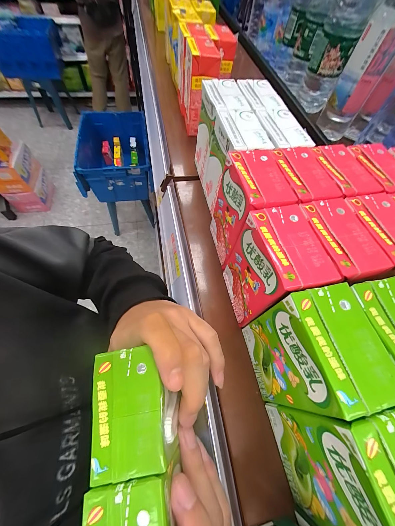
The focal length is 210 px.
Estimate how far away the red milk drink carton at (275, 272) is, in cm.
18.2
